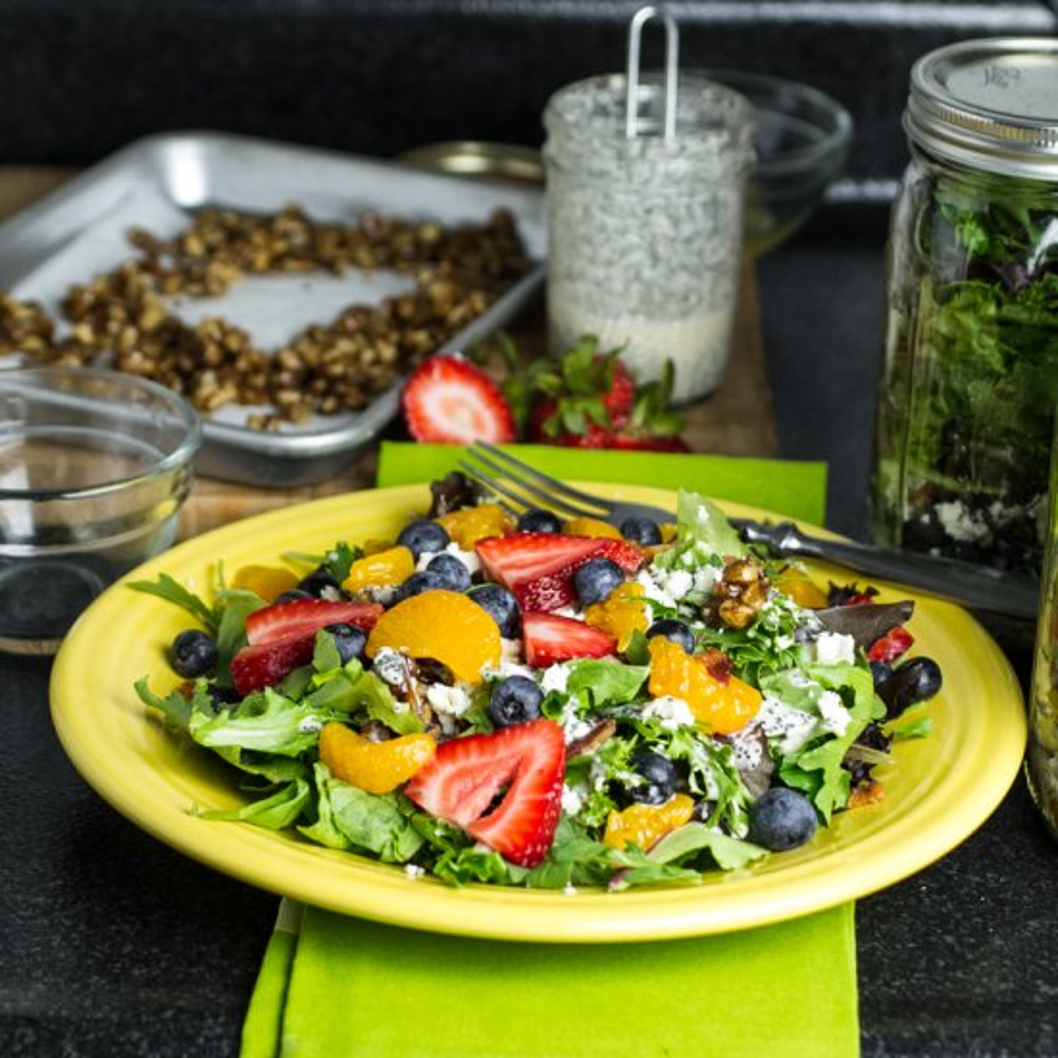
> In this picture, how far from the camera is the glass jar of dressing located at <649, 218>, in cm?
105.3 cm
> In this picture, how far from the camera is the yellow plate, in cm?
75.9 cm
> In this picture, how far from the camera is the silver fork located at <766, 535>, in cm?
91.6 cm
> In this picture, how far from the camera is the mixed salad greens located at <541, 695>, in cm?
79.9 cm
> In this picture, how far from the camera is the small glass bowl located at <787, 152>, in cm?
124.6 cm
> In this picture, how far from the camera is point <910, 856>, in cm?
77.5 cm
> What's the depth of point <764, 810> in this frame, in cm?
78.9 cm
